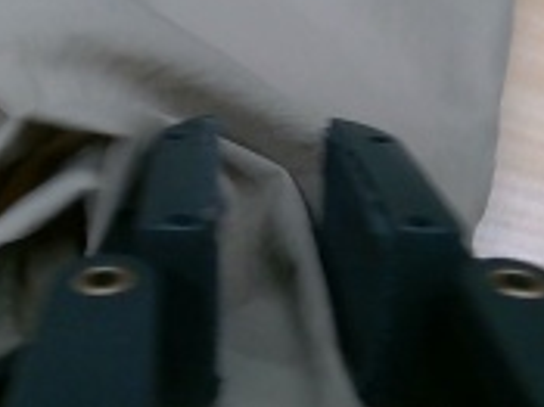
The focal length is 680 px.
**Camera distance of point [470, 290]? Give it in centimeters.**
7.1

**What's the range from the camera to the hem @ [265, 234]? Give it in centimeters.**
11.8

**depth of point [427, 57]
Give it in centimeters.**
14.9

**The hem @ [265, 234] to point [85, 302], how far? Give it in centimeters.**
5.5

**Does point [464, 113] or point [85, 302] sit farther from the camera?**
point [464, 113]

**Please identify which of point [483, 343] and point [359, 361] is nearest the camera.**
point [483, 343]

